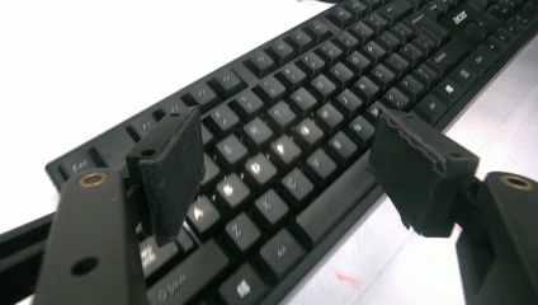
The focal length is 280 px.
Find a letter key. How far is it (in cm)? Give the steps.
Pixel: (286, 149)
Edges: (278, 140), (293, 159)
Apparent size = sqrt((293 - 278)^2 + (159 - 140)^2) = 24 px
Real size: about 1.4 cm
Depth = focal length * real size / apparent size = 280 * 1.4 / 24 = 16.3 cm
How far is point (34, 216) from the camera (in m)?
0.14
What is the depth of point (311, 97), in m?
0.18
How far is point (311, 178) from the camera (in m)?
0.15
